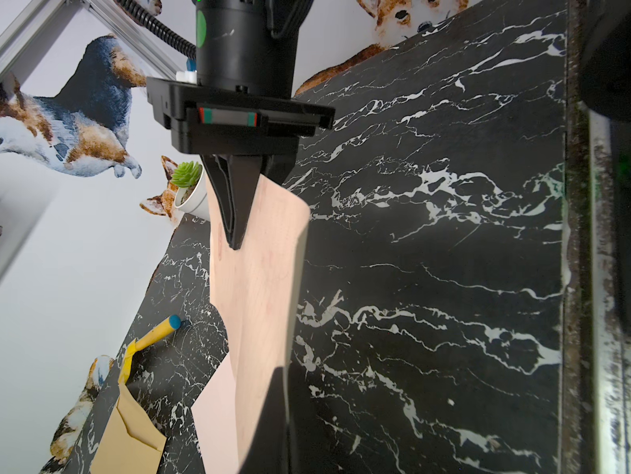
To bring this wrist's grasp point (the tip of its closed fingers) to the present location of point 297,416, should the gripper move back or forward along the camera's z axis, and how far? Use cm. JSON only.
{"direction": "back", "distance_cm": 2.5}

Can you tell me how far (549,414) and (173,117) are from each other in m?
0.256

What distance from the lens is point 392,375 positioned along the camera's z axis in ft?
0.745

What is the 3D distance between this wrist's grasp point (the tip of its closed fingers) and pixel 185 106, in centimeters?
11.6

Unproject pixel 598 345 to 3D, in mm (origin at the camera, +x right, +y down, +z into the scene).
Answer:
(164, 59, 174)

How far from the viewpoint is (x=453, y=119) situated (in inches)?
11.63

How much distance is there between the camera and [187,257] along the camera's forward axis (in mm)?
542

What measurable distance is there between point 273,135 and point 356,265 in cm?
18.3

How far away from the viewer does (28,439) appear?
1.556 ft

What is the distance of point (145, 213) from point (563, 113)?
0.745 meters

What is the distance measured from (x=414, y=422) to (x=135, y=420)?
1.435 feet

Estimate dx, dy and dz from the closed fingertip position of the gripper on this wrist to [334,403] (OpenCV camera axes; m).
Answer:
(0.025, 0.091, 0.148)

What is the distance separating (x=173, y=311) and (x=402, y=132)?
18.73 inches

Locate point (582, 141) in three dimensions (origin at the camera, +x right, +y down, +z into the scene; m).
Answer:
(0.201, -0.068, 0.221)

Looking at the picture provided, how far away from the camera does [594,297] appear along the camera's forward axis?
183 mm

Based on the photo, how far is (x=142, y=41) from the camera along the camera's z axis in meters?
0.592

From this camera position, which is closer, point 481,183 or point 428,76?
point 481,183

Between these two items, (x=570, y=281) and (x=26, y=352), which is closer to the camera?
(x=570, y=281)

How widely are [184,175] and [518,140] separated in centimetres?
46.3

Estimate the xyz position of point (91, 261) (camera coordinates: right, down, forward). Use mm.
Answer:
(-505, 52, 548)

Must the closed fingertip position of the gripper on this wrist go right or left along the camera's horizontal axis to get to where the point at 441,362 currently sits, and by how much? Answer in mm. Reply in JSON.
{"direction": "right", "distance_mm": 103}

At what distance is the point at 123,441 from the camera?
0.397 meters

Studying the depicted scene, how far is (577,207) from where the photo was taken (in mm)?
205

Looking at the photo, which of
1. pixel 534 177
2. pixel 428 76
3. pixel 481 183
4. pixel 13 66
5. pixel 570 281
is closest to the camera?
pixel 570 281

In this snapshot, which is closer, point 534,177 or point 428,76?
point 534,177

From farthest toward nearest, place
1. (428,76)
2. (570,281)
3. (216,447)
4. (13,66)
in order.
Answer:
(13,66), (428,76), (216,447), (570,281)

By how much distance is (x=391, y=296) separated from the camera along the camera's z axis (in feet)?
0.834
